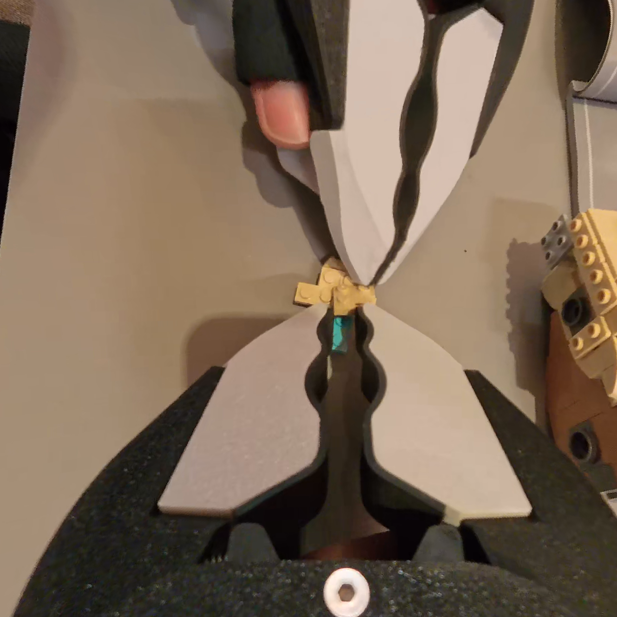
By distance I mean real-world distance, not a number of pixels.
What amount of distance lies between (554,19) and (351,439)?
25.4 centimetres

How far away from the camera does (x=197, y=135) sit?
0.615 ft

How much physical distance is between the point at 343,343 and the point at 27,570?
0.137m

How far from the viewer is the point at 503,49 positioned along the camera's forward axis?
0.128 metres

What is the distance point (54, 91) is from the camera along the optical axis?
0.194 meters

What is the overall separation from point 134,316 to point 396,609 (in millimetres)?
147

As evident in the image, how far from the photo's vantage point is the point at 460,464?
67 millimetres

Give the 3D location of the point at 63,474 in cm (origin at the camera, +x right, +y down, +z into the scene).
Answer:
(-8.8, 6.3, 14.4)

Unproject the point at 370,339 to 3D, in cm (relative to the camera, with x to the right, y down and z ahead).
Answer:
(1.9, 1.0, 10.4)

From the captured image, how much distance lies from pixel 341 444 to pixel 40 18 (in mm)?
245

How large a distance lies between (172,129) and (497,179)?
15.6 cm

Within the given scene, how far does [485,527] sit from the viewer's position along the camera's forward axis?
56mm

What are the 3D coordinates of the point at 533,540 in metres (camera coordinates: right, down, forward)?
(0.036, 0.037, 0.054)

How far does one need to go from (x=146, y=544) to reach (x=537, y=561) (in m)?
0.060

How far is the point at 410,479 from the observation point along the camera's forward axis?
0.212ft

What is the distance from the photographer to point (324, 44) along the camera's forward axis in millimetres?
98

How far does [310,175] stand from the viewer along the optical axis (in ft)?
0.462

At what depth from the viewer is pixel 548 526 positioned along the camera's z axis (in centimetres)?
5.5
